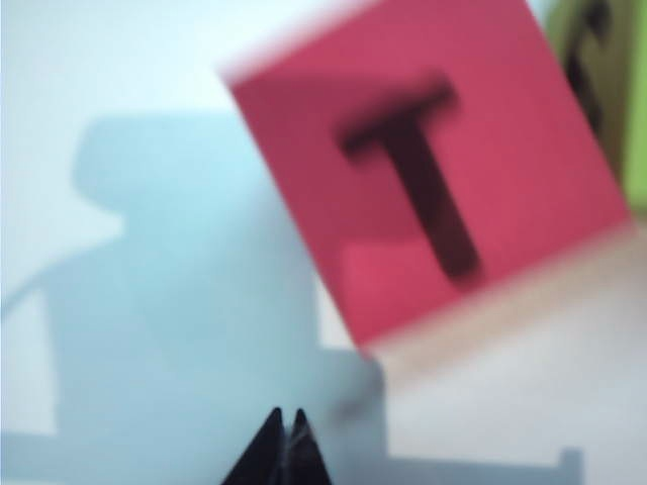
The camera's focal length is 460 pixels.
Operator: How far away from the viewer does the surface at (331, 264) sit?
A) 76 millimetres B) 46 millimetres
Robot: A
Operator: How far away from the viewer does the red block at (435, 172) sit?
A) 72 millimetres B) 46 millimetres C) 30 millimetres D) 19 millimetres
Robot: A
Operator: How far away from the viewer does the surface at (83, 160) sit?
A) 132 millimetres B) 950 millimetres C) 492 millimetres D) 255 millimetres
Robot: A
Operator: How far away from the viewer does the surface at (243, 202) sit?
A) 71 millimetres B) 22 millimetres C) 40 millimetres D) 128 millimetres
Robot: D
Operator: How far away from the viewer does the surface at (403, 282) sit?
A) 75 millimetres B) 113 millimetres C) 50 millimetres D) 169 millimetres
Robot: A
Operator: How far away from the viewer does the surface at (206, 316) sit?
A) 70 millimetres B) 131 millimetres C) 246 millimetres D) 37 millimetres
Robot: B
